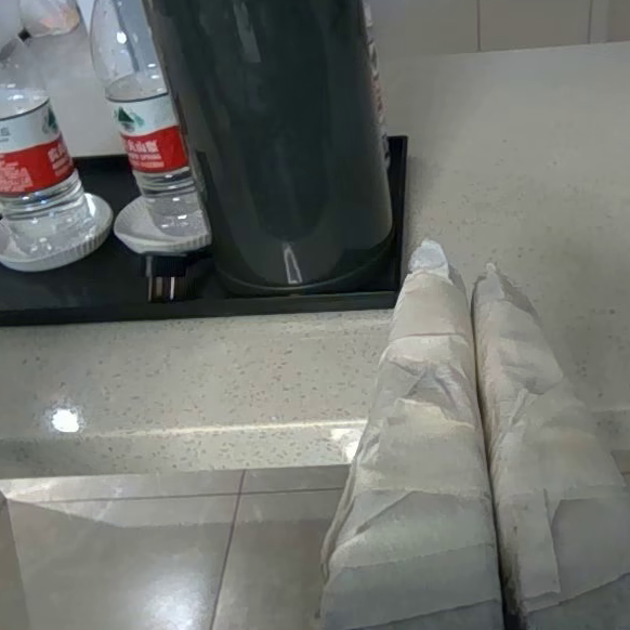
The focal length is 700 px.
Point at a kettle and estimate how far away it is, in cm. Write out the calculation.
Location: (274, 110)
Endpoints: (187, 139), (380, 90)
Apparent size = sqrt((380 - 187)^2 + (139 - 90)^2) = 199 px
Actual size: about 12.2 cm
Distance = focal length * actual size / apparent size = 700 * 12.2 / 199 = 42.9 cm
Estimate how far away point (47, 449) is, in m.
0.420
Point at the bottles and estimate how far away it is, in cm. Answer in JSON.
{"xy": [4, 131], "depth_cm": 48.9}
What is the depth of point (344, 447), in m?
0.407
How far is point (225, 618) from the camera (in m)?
1.248
